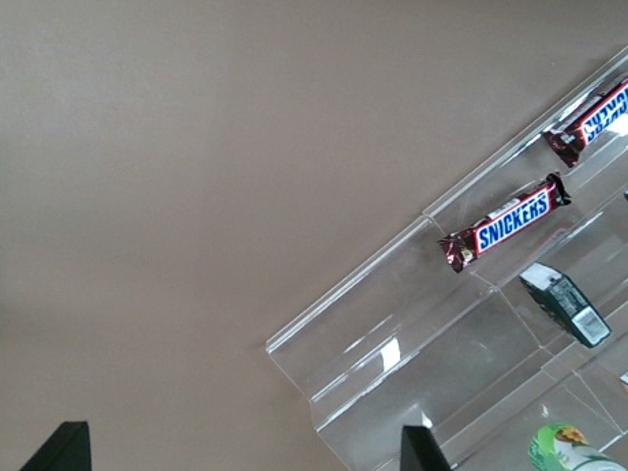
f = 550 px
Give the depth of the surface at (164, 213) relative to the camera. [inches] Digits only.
23.2

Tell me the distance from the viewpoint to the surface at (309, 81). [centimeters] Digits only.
57.5

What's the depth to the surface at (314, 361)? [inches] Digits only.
23.9

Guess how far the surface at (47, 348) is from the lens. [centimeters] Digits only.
60.1

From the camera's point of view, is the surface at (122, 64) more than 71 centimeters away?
No.

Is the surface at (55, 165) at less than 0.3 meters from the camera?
No.

